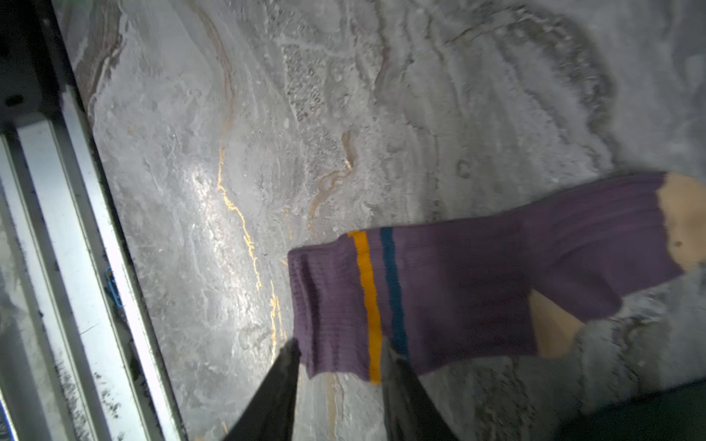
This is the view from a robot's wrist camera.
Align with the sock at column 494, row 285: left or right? right
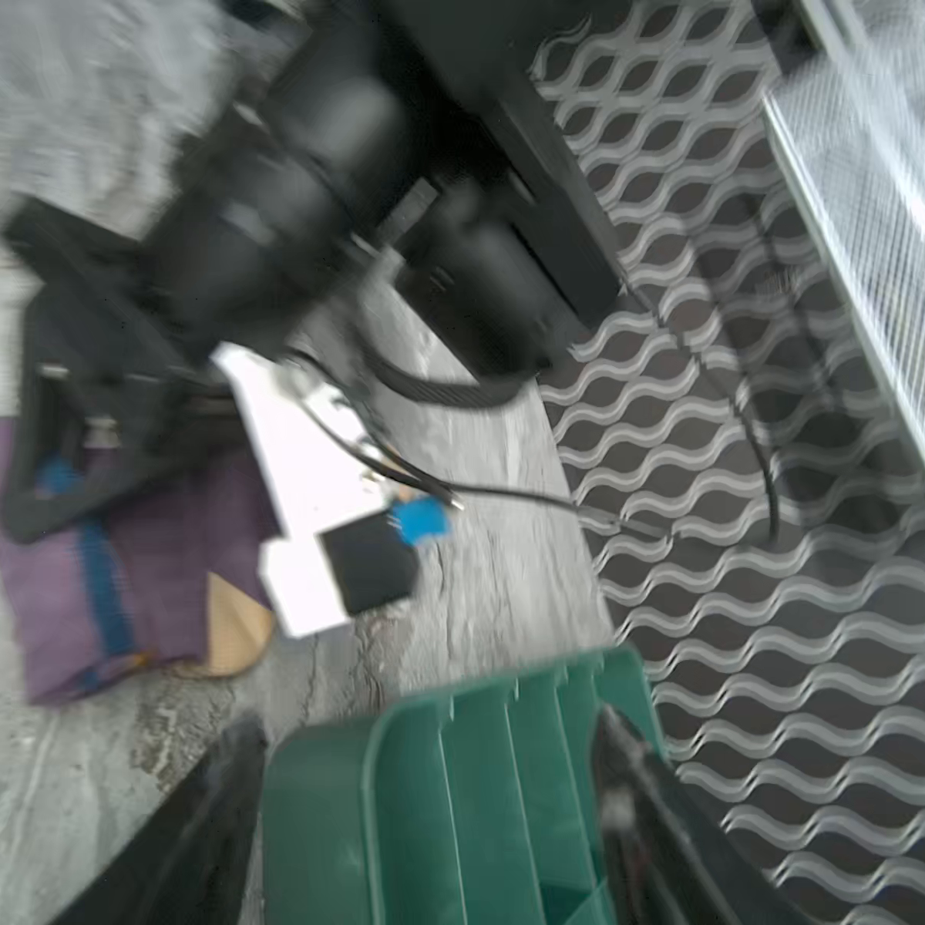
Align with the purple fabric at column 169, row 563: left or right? left
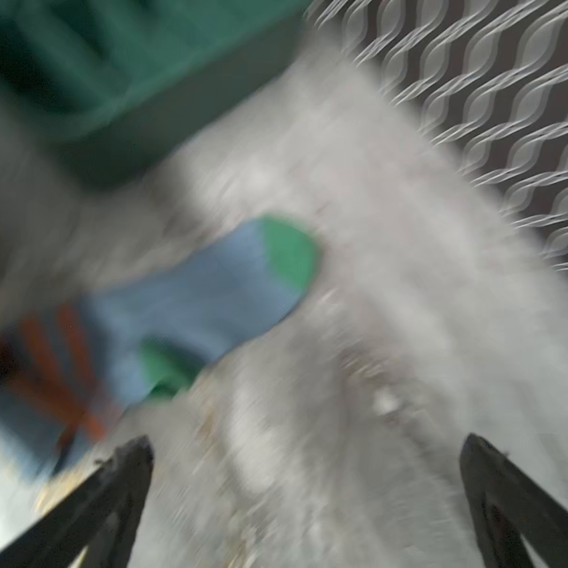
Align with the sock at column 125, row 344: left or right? left
